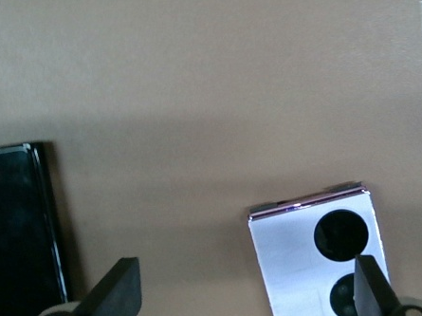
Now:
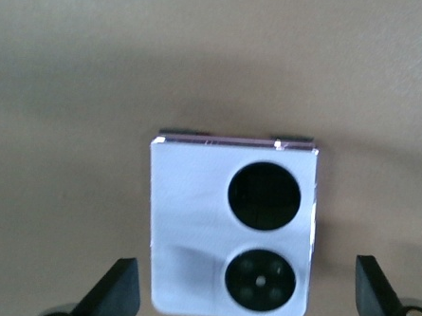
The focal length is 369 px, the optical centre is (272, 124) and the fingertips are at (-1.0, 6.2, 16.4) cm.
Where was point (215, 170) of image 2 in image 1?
[301, 227]
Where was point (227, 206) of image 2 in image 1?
[316, 250]
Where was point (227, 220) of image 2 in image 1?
[319, 261]
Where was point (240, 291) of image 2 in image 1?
[344, 310]
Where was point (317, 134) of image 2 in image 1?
[362, 177]
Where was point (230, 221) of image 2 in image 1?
[322, 261]
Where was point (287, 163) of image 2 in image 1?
[350, 206]
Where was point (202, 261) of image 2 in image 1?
[309, 297]
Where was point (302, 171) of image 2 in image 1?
[363, 208]
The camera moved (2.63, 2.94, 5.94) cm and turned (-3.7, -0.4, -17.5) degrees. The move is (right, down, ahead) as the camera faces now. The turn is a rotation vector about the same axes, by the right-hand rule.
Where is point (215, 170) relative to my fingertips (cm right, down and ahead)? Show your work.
In image 1: (301, 227)
Lens distortion: small
With the camera's turn undone = (301, 227) rotated by (3.7, 0.4, 17.5) degrees = (275, 206)
Shift in x = 275 - 215 = 60 px
Pixels from centre = 275 - 272 = 3 px
Depth = (focal length * move right - pixels from centre * move ahead) / shift = (369 * 2.63 - 3 * 5.94) / 60 = (970.47 - 17.82) / 60 = 952.65 / 60 = 15.9 cm
Right of the camera = (x - centre x) * depth / focal length = (215 - 272) * 15.9 / 369 = -2.5 cm
Down from the camera = (y - centre y) * depth / focal length = (170 - 124) * 15.9 / 369 = 2.0 cm
Offset = (right, down, depth) - fingertips = (-2.5, 2.0, 15.9) - (-1.0, 6.2, 16.4) = (-1.5, -4.2, -0.5) cm
Would the fingertips close on that exact spot? no
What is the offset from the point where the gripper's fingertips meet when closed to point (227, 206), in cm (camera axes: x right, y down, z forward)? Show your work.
In image 1: (316, 250)
Lens distortion: small
With the camera's turn undone = (316, 250) rotated by (3.7, 0.4, 17.5) degrees = (282, 232)
Shift in x = 282 - 227 = 55 px
Pixels from centre = 282 - 272 = 10 px
Depth = (focal length * move right - pixels from centre * move ahead) / shift = (369 * 2.63 - 10 * 5.94) / 55 = (970.47 - 59.4) / 55 = 911.07 / 55 = 16.6 cm
Right of the camera = (x - centre x) * depth / focal length = (227 - 272) * 16.6 / 369 = -2.0 cm
Down from the camera = (y - centre y) * depth / focal length = (206 - 124) * 16.6 / 369 = 3.7 cm
Offset = (right, down, depth) - fingertips = (-2.0, 3.7, 16.6) - (-1.0, 6.2, 16.4) = (-1.0, -2.5, 0.2) cm
Would the fingertips close on that exact spot? no
